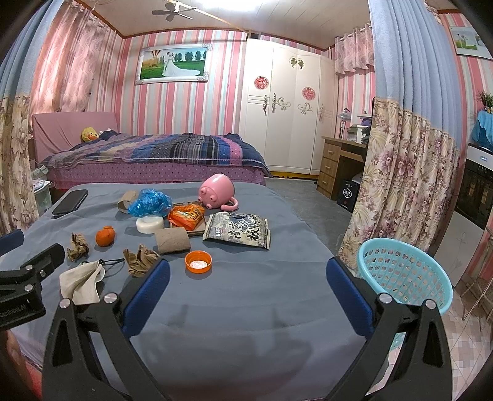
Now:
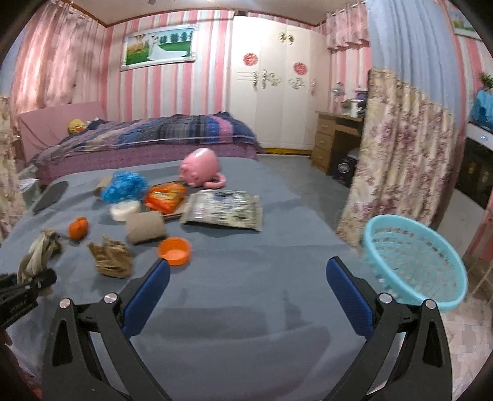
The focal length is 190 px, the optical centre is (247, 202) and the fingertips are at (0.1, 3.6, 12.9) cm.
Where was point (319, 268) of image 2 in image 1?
[321, 280]
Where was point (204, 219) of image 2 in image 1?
[223, 237]
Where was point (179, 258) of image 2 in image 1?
[202, 268]
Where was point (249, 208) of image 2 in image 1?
[259, 230]
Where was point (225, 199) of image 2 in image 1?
[240, 221]
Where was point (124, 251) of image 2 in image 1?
[157, 259]
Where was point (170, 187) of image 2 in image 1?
[192, 207]
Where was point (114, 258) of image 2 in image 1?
[148, 264]
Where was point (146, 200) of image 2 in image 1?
[169, 216]
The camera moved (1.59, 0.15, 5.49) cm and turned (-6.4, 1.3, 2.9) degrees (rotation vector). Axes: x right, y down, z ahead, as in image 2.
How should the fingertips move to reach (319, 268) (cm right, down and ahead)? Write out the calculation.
Match in image 1: (321, 280)
Lens distortion: too large to triangulate
Depth by eye ≈ 21.2 cm
Right of the camera ≈ 9.0 cm
Down from the camera ≈ 8.2 cm
Offset = (right, down, depth) - fingertips = (9.0, 8.2, 21.2) - (0.1, 3.6, 12.9) = (8.9, 4.6, 8.3) cm
Is that point where the fingertips would close? no
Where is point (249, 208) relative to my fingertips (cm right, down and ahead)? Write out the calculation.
Match in image 1: (259, 230)
Lens distortion: small
Corrected for the turn = (259, 230) rotated by (6.4, -1.3, -2.9) degrees = (255, 208)
Shift in x = 255 - 249 = 6 px, too small to triangulate
Depth by eye ≈ 29.6 cm
Right of the camera = (x - centre x) · depth / focal length = (249 - 247) · 29.6 / 190 = 0.3 cm
Down from the camera = (y - centre y) · depth / focal length = (208 - 202) · 29.6 / 190 = 0.9 cm
Offset = (right, down, depth) - fingertips = (0.3, 0.9, 29.6) - (0.1, 3.6, 12.9) = (0.2, -2.7, 16.7) cm
Is that point where the fingertips would close? no
